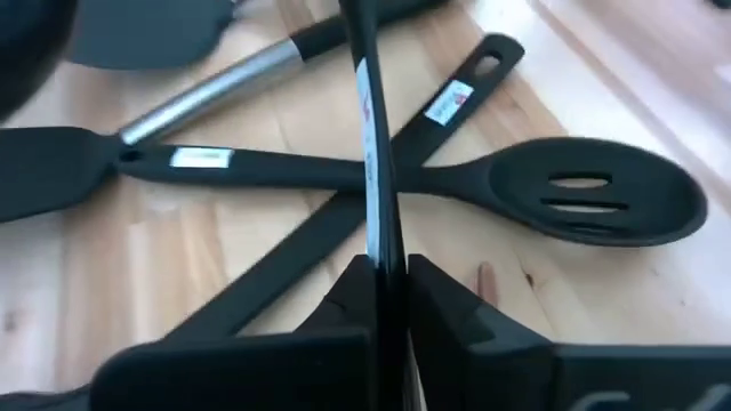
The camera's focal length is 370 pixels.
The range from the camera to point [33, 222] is 19 centimetres.
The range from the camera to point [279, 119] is 21 centimetres.
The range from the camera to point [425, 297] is 8 centimetres.
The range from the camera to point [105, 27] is 22 centimetres.
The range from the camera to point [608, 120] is 18 centimetres.
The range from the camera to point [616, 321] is 14 centimetres.
